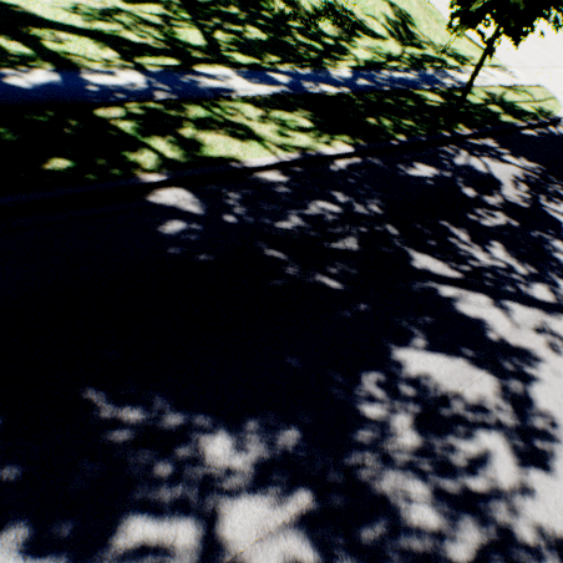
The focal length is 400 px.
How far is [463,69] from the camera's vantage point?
1239 centimetres

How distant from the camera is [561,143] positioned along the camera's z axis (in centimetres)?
1022

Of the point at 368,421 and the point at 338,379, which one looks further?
the point at 338,379

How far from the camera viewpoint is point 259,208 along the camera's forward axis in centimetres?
585

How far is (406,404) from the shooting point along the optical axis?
414 cm

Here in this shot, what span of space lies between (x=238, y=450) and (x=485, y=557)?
7.62 feet

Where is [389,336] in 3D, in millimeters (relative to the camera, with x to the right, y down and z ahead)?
(1314, 667, 4699)

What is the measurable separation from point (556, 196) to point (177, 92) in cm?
796

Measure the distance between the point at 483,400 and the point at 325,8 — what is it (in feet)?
42.2

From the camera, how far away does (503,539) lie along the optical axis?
11.1 ft

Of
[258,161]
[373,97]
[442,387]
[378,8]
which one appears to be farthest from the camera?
[378,8]

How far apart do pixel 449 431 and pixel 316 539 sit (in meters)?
1.75

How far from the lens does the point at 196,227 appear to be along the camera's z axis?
17.5ft

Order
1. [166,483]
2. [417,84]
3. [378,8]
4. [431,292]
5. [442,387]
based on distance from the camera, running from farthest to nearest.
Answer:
[378,8] > [417,84] > [431,292] > [442,387] > [166,483]

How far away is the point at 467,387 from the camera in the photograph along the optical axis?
14.5 feet

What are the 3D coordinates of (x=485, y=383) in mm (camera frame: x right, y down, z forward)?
(2418, 1200, 4500)

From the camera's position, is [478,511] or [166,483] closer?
[166,483]

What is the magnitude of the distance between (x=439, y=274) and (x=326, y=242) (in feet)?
5.62

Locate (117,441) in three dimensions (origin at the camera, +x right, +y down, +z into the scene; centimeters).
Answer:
(-134, 133, 346)

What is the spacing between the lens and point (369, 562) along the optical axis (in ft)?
10.3

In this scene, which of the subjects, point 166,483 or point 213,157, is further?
point 213,157

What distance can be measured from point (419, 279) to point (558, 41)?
71.1ft

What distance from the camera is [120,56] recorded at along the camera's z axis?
26.4 ft
